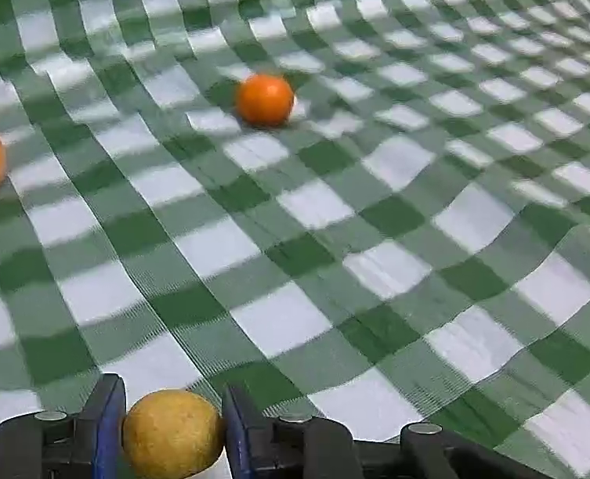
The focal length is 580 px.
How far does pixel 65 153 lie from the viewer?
0.35 metres

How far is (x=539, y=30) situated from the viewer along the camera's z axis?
587mm

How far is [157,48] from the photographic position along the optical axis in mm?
445

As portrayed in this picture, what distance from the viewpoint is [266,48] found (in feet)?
1.58

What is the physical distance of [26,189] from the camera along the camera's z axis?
31.5 cm

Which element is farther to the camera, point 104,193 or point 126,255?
point 104,193

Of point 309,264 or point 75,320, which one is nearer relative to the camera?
point 75,320

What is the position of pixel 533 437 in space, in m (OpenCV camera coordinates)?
(0.090, 0.069, 0.194)

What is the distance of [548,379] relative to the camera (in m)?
0.21

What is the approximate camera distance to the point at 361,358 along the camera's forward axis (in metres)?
0.23

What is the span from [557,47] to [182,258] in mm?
481

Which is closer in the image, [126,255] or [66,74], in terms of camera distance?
[126,255]

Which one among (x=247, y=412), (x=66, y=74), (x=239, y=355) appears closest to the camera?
(x=247, y=412)

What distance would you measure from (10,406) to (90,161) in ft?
0.59

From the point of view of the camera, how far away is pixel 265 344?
232 mm

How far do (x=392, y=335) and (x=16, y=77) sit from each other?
0.38m

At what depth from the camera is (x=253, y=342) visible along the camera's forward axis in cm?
23.3

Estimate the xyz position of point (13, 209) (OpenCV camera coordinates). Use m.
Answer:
(-0.155, -0.018, 0.299)

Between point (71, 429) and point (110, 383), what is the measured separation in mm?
28

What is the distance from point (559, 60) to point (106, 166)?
439 mm

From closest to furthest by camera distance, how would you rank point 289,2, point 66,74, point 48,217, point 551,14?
point 48,217 → point 66,74 → point 289,2 → point 551,14

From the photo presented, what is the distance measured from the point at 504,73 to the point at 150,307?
38.3 cm

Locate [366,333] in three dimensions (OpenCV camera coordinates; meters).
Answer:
(0.030, 0.038, 0.238)
